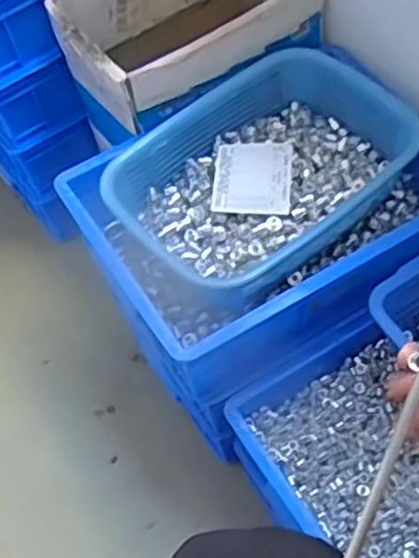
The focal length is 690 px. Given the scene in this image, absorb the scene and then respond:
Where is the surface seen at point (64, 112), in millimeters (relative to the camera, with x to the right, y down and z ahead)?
(-203, -232, 1026)

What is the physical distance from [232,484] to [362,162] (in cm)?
44.9

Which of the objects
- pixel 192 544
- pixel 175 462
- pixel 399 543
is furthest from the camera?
pixel 175 462

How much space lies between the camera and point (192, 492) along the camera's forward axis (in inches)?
35.86

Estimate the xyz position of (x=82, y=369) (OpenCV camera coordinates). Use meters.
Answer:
(-0.192, 0.139, 1.053)

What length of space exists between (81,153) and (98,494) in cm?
49.7

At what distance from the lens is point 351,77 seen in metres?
0.863

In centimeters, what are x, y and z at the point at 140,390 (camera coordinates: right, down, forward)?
(-10.4, 16.8, 102.7)

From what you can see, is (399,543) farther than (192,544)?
Yes

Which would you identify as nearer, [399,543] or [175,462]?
[399,543]

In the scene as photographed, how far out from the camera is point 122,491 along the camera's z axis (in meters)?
0.922

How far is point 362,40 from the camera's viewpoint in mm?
887

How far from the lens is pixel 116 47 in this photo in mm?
1012

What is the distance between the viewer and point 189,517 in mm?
884

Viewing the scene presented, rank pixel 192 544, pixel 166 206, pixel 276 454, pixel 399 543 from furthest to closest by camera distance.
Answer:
1. pixel 166 206
2. pixel 276 454
3. pixel 399 543
4. pixel 192 544

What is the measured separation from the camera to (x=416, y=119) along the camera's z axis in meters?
0.796

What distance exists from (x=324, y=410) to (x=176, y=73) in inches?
17.21

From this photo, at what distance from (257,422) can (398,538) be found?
0.201 meters

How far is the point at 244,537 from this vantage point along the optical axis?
18.97 inches

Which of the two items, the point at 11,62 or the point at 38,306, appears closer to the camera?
the point at 11,62

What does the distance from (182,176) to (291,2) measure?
250 mm

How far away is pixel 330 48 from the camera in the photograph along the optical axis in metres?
0.923

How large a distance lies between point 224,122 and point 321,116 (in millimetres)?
128
